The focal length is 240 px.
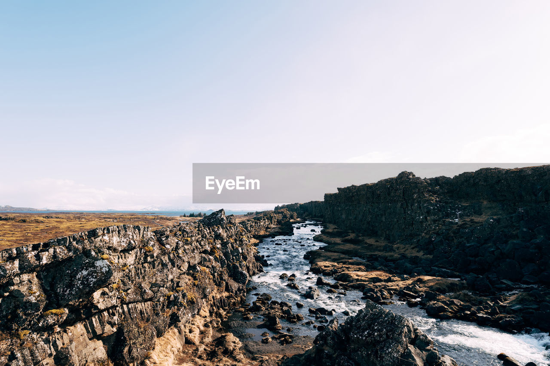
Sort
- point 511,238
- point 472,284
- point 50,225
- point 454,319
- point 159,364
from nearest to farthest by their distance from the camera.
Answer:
point 159,364
point 454,319
point 472,284
point 511,238
point 50,225

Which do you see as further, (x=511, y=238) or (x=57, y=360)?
(x=511, y=238)

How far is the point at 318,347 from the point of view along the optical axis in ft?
86.1

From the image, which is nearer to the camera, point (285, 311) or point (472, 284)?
point (285, 311)

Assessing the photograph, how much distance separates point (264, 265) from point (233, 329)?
126 ft

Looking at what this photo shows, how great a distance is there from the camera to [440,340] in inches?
1340

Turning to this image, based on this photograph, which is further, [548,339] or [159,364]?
[548,339]

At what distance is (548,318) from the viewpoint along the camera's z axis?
114ft

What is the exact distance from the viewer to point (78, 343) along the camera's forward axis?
2173 centimetres

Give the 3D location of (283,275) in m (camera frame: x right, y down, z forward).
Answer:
(2.29, 25.27, 65.00)

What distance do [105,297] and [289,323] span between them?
2770cm

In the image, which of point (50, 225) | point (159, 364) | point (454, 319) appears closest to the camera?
point (159, 364)

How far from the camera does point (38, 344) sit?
19688mm

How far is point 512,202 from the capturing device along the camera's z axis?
71.2m

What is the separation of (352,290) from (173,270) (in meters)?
40.5

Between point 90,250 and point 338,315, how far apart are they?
39131 mm

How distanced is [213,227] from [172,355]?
3172 cm

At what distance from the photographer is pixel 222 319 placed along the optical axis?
40250 mm

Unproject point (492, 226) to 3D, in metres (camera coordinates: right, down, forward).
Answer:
(60.85, 12.16, 66.56)

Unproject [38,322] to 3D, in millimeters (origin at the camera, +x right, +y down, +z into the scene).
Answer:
(-20252, 11919, 20344)

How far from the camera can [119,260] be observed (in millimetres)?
28812

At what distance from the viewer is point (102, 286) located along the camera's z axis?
80.6 ft

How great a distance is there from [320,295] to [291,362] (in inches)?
1050
